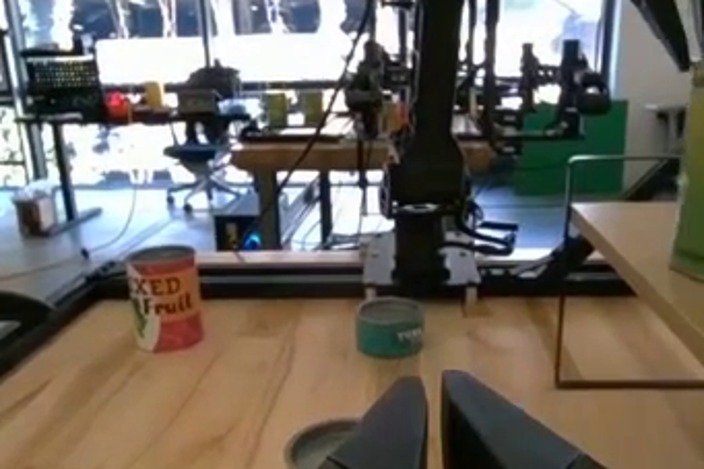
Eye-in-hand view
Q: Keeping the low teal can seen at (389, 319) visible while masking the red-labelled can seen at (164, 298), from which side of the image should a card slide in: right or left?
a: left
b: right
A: a
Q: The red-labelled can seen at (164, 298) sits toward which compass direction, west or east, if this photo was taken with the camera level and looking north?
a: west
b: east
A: a
